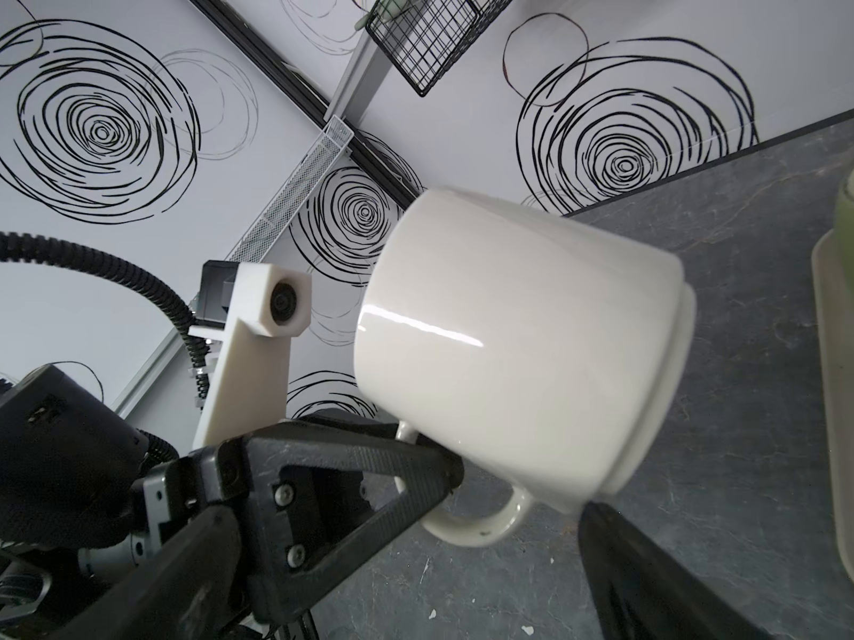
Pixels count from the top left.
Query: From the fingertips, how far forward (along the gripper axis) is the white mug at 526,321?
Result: Approximately 0.020 m.
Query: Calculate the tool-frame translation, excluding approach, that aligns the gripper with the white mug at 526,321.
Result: 0.030 m right, 0.046 m up.
